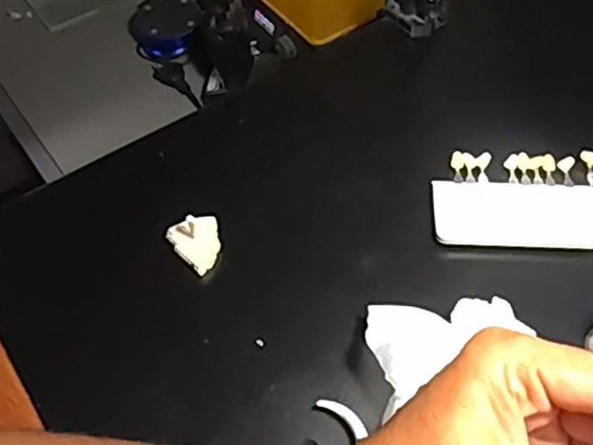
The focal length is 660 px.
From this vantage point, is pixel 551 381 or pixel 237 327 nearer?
pixel 551 381

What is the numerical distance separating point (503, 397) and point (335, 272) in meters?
0.18

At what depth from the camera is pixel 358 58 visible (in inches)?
20.65

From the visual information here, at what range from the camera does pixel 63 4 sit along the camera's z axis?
1.01 meters

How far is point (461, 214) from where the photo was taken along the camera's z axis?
0.40 m

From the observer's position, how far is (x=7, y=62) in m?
1.06

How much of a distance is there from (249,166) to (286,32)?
30.5 cm

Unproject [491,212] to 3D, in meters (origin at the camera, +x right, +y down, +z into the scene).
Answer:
(0.123, -0.006, 0.407)

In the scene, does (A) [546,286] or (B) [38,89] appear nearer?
(A) [546,286]

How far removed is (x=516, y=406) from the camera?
21.8 cm

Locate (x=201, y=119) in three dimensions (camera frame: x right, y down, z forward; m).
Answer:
(-0.067, -0.074, 0.472)

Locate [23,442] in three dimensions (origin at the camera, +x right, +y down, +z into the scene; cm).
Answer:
(-10.9, 8.8, 27.5)

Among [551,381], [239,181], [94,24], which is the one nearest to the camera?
[551,381]

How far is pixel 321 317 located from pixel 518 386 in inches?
6.60

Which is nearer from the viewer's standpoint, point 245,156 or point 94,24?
point 245,156

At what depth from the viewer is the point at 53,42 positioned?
1.07m

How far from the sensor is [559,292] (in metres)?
0.39

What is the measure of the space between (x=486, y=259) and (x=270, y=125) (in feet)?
0.59

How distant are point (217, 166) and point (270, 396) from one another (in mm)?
178

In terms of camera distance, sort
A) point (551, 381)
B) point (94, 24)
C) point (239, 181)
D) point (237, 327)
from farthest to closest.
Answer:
point (94, 24)
point (239, 181)
point (237, 327)
point (551, 381)

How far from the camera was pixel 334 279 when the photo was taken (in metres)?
0.39

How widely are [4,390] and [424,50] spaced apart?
1.248 ft

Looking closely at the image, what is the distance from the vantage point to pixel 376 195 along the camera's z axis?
1.388 ft
